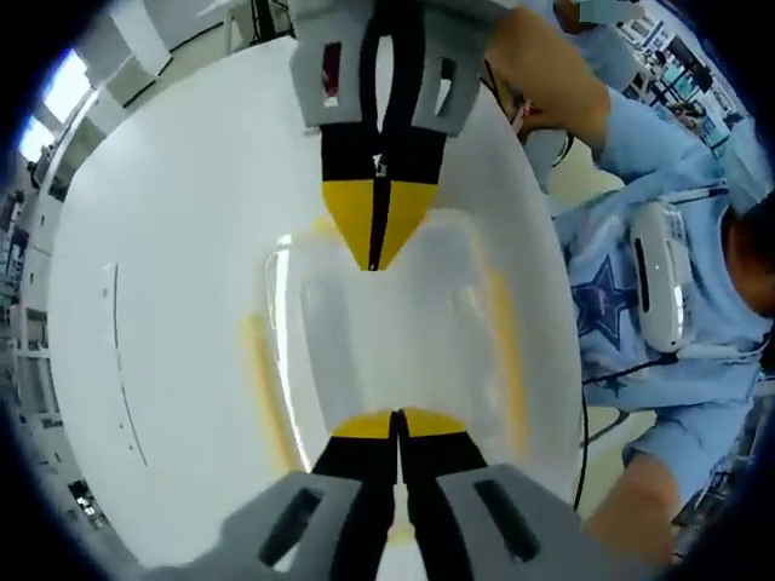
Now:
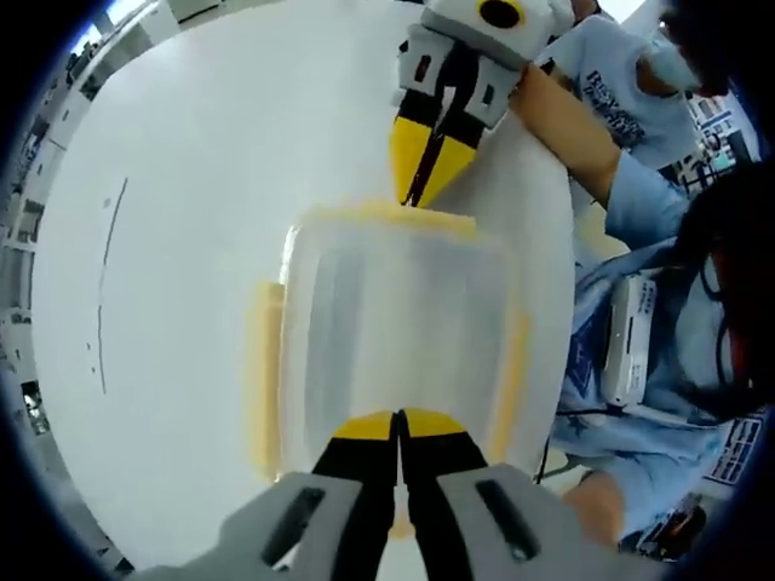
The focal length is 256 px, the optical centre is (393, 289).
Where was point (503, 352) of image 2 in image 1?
[498, 333]
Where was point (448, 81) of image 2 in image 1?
moved
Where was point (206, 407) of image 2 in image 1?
[237, 454]
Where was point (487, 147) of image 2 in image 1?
hidden
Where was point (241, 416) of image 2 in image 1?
[269, 455]
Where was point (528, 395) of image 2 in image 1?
[539, 367]
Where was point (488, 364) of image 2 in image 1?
[486, 349]
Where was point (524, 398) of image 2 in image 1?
[536, 372]
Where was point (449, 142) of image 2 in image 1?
moved
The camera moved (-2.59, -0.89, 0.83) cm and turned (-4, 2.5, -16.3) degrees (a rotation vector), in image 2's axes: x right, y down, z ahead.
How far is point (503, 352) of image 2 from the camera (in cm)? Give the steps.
Match in image 1: (498, 333)
Lens distortion: too large to triangulate
Depth by eye: about 20.0 cm
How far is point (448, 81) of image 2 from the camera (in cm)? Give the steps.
Match in image 1: it moved, so can't triangulate
Depth by eye: about 12.4 cm
